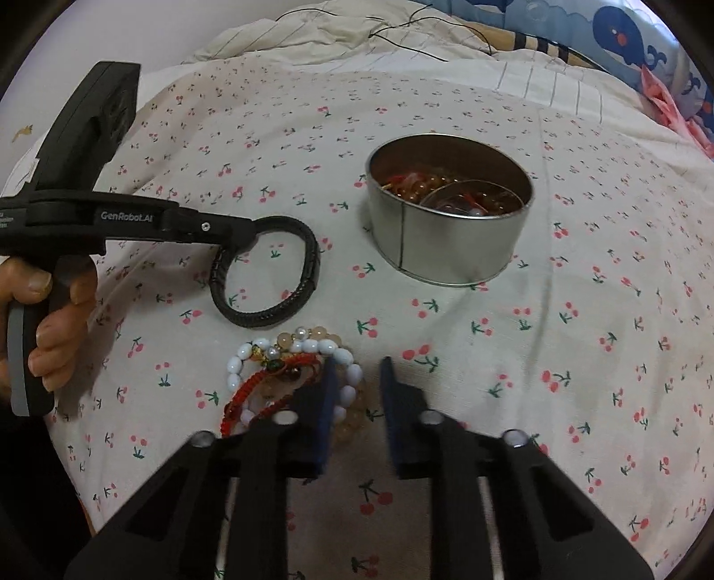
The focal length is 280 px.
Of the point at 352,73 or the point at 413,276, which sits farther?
the point at 352,73

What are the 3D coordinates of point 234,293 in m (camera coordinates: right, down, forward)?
(-0.076, -0.004, 0.157)

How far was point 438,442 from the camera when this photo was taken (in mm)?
67

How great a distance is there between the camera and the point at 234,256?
17.1 cm

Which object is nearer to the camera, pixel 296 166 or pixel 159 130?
pixel 296 166

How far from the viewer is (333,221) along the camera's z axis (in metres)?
0.17

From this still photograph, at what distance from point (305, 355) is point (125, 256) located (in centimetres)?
22.7

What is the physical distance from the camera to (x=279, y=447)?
0.07 m

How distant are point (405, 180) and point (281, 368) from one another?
139mm

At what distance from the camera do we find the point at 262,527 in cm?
3.9

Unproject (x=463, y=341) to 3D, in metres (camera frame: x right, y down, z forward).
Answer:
(0.051, 0.020, 0.125)

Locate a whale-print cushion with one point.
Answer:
(633,40)

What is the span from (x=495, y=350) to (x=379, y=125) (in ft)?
0.82

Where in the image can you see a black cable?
[400, 26]

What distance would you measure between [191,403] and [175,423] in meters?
0.01

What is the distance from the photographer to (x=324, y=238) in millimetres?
168

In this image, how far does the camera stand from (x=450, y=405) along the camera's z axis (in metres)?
0.11

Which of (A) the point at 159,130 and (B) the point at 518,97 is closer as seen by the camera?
(A) the point at 159,130

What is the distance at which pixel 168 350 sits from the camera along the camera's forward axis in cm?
12.9
